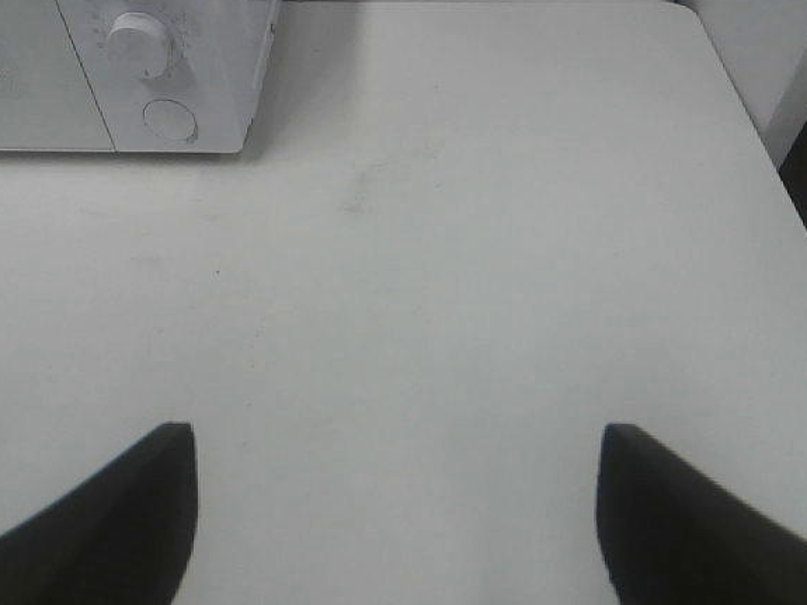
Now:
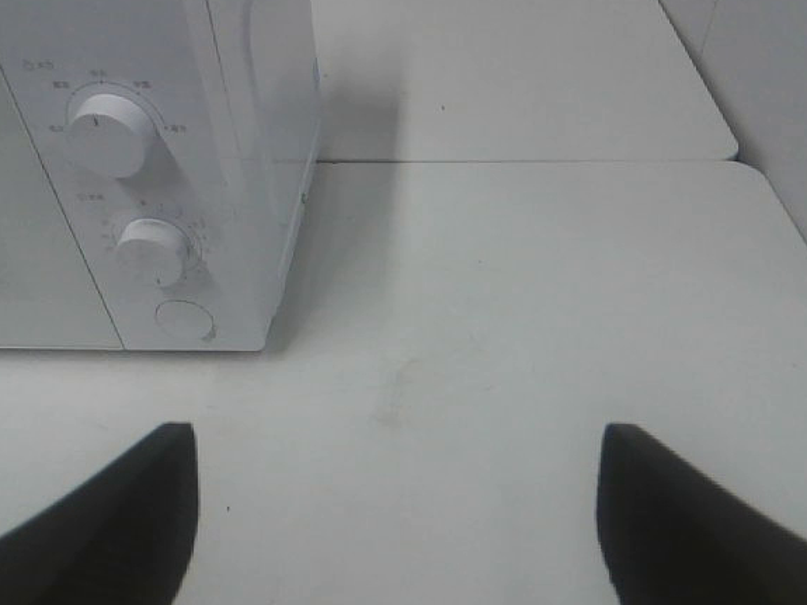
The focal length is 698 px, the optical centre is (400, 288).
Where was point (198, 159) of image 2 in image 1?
out of view
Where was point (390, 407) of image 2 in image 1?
[355, 200]
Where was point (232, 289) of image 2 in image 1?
[212, 88]
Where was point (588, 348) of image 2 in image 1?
[528, 155]
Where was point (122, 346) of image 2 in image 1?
[114, 147]
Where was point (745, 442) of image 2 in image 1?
[654, 222]
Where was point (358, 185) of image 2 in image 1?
[324, 22]
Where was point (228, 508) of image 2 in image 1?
[216, 274]
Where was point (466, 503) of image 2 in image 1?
[418, 268]
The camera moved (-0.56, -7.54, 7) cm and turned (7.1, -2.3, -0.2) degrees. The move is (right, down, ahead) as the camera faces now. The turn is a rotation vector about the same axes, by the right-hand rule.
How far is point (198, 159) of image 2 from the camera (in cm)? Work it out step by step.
In image 1: out of view, so can't triangulate
Estimated depth ≈ 35.2 cm
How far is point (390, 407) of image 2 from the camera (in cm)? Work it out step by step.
In image 1: (355, 200)
Lens distortion: small
Corrected for the turn = (355, 200) rotated by (-7.1, 2.3, 0.2) degrees = (384, 287)
Disparity in y = 287 - 407 = -120 px
Pixels from centre = 287 - 288 = -1 px
Depth = (focal length · move down - pixels from centre · move ahead) / disparity = (698 · (-7.54) - (-1) · 7) / (-120) = (-5262.92 - (-7)) / (-120) = -5255.92 / (-120) = 43.8 cm
